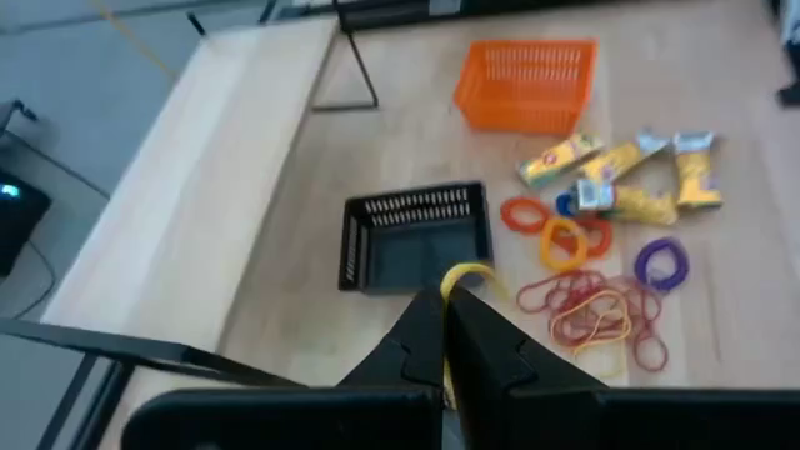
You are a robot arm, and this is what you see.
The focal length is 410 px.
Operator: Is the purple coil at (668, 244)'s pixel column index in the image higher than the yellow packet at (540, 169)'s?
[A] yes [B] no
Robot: [A]
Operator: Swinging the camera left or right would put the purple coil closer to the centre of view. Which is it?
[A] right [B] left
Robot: [A]
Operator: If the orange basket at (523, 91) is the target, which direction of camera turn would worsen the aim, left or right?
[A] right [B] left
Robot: [B]
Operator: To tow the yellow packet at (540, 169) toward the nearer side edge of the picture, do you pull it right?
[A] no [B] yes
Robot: [B]
